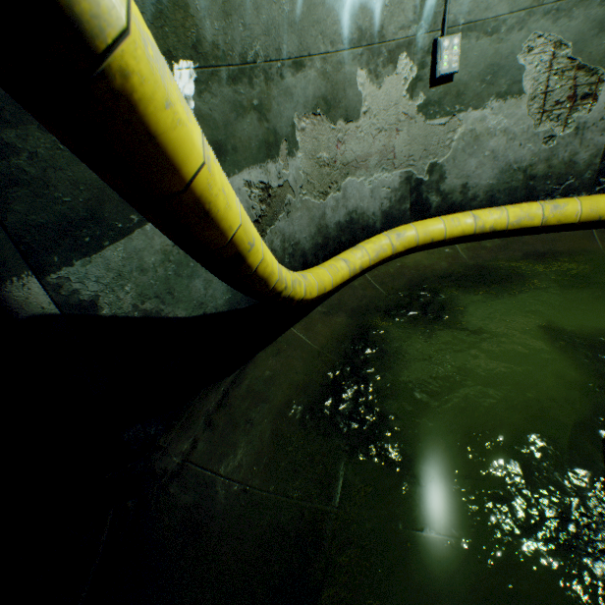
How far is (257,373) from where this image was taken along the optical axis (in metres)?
3.53

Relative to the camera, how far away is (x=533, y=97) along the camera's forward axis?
14.5 ft

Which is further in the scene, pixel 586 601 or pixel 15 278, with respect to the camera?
pixel 586 601

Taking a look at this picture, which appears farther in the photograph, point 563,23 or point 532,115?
point 532,115

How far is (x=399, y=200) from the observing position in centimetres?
505

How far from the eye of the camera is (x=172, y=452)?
2634 millimetres

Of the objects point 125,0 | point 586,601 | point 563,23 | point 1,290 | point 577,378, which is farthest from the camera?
point 563,23

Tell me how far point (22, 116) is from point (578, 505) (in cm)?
422

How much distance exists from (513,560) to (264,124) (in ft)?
14.3

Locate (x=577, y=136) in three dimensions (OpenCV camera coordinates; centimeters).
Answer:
(394, -238, 458)

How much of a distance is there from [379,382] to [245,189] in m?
2.65

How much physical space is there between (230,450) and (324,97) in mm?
4093

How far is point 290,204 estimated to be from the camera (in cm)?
409

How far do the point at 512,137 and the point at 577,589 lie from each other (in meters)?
5.21

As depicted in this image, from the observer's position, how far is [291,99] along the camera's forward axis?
3.63 m

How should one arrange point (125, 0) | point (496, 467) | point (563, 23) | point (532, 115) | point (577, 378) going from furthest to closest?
point (532, 115), point (563, 23), point (577, 378), point (496, 467), point (125, 0)

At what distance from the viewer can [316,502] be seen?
2.53 metres

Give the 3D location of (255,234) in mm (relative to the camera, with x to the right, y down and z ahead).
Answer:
(-306, -446, 2067)

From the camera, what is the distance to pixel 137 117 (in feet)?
3.08

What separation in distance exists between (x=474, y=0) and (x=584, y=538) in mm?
5411

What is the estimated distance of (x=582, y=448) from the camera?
2.52 m

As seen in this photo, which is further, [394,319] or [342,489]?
[394,319]

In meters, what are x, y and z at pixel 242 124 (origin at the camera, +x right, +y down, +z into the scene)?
(-0.62, -1.83, 3.25)
